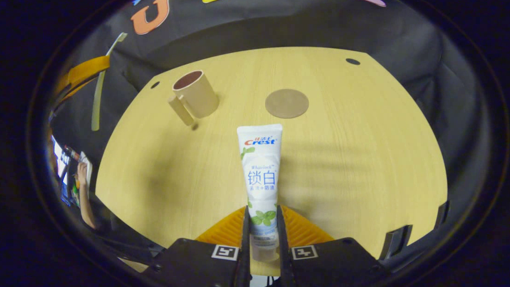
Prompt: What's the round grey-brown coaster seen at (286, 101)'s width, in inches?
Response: About 3.5 inches across.

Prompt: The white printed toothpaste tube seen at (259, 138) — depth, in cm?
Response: Roughly 12.5 centimetres.

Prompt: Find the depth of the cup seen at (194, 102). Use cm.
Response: It's about 25.5 centimetres away.

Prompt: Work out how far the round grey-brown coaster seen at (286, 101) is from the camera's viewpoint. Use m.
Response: That's 0.291 metres.

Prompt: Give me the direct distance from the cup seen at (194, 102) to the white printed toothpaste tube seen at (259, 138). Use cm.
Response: approx 20.6 centimetres

